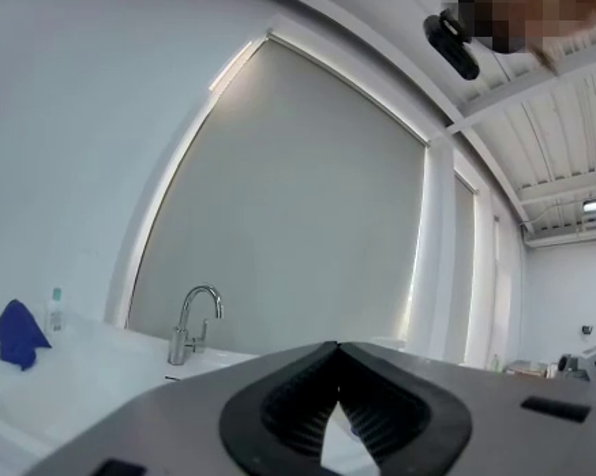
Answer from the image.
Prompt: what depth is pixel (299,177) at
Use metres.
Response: Roughly 1.060 m

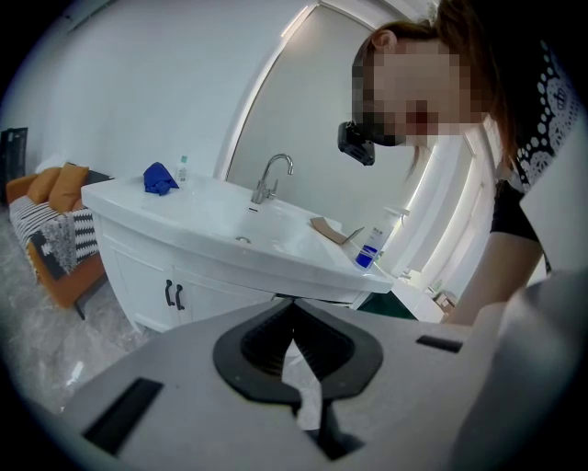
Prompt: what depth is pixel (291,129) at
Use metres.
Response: Roughly 0.750 m

